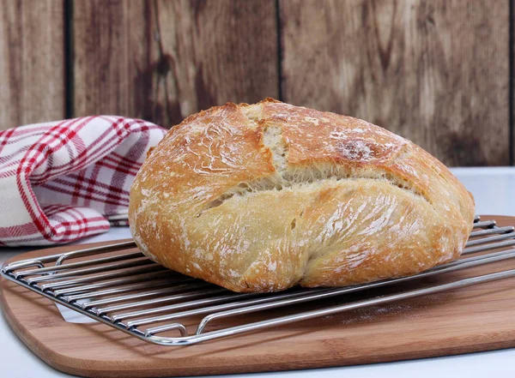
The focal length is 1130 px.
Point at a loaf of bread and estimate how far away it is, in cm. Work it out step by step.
Pixel: (293, 201)
Opposite edges: (131, 191), (471, 212)
Span in the image = √((471 − 131)² + (212 − 191)²) = 341 px
True span ≈ 22.0 cm
Distance from the camera = focal length × true span / span in the image = 1130 × 22.0 / 341 = 72.9 cm
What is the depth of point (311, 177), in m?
0.735
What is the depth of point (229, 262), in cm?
70.8
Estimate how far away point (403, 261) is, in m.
0.718
